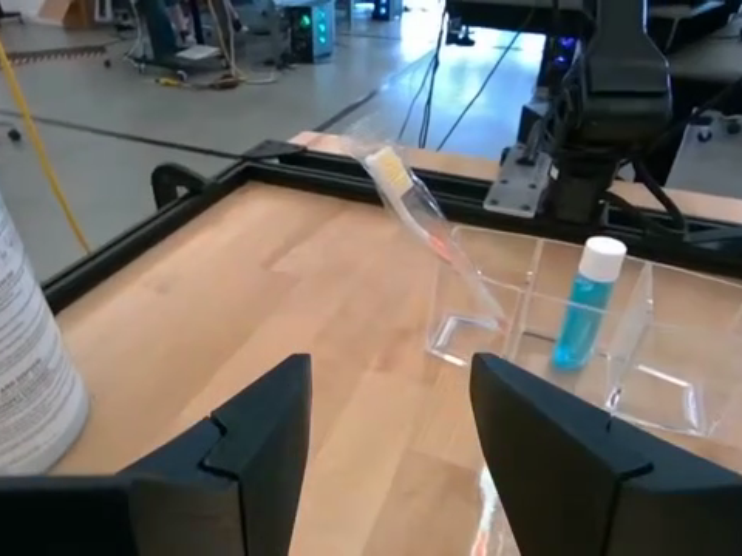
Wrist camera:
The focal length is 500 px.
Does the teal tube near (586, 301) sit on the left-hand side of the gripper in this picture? No.
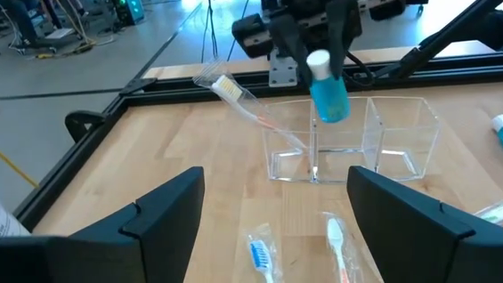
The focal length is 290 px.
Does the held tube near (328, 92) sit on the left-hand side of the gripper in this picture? No.
